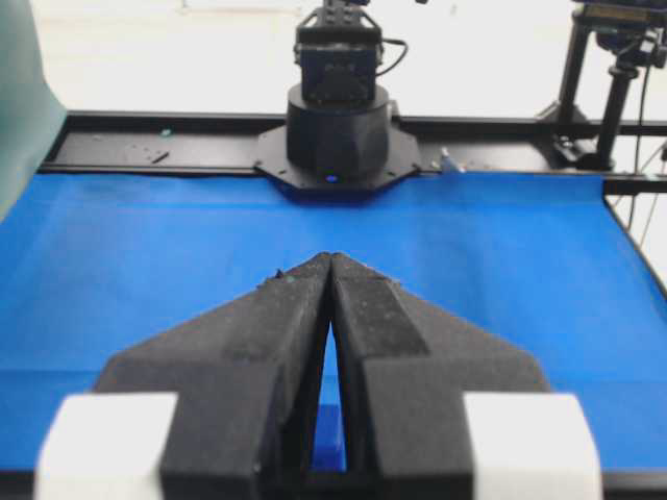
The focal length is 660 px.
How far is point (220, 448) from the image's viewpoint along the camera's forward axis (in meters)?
0.09

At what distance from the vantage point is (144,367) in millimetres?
92

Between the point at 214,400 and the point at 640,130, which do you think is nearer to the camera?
the point at 214,400

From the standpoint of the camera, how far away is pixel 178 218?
2.416 feet

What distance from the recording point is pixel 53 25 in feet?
9.06

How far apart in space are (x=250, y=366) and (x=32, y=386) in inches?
19.30

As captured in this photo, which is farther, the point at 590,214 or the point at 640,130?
the point at 640,130

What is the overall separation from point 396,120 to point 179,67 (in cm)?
160.0

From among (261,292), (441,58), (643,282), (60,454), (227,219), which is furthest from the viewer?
(441,58)

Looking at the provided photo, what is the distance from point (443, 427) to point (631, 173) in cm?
80.8

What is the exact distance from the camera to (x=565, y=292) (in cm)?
63.5

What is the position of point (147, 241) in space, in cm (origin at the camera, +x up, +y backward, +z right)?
(0.5, -69.9, -18.4)

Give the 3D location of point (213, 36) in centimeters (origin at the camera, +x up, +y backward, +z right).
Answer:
(83.3, -264.4, -43.4)

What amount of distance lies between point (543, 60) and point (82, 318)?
2207 millimetres

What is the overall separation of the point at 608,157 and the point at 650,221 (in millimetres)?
146

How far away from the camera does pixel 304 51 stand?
742 millimetres

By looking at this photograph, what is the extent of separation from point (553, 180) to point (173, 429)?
753mm

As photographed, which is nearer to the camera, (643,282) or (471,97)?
(643,282)

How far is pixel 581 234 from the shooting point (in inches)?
28.26

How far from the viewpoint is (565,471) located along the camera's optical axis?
7.6cm

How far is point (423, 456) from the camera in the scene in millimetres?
87

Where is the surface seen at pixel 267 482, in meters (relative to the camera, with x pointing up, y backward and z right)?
(-0.031, -0.087, -0.007)

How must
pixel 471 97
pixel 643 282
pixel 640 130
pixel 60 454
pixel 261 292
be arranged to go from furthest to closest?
pixel 471 97
pixel 640 130
pixel 643 282
pixel 261 292
pixel 60 454
